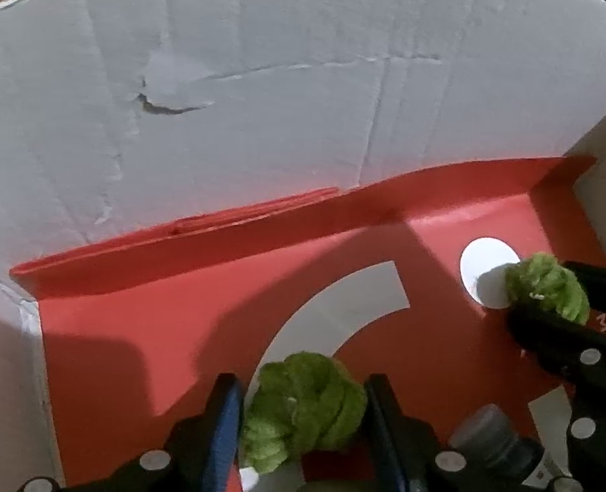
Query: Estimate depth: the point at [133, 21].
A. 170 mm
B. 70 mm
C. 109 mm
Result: B. 70 mm
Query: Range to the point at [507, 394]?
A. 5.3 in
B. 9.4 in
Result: A. 5.3 in
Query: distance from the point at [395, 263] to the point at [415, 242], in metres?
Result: 0.014 m
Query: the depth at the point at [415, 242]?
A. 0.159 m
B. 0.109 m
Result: A. 0.159 m
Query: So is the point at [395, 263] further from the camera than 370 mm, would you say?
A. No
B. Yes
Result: A. No
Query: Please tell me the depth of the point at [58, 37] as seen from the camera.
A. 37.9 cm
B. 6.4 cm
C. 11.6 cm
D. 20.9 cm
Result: B. 6.4 cm
